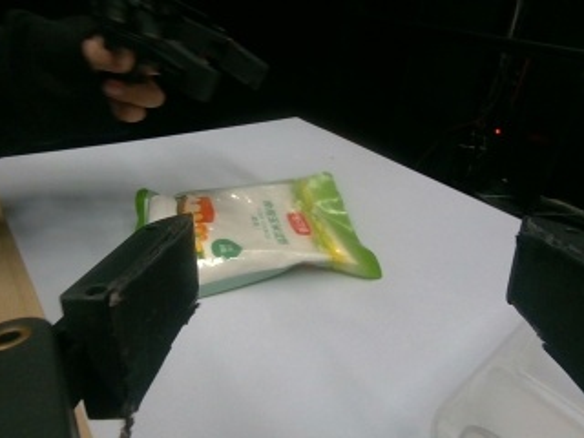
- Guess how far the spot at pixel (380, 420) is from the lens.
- approx. 24.5 centimetres
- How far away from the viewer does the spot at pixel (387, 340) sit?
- approx. 30.4 centimetres
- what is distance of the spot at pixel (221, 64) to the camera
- approx. 36.0 centimetres
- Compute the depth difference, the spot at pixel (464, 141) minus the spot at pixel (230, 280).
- approx. 157.7 centimetres
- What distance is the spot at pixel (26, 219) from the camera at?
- approx. 41.1 centimetres
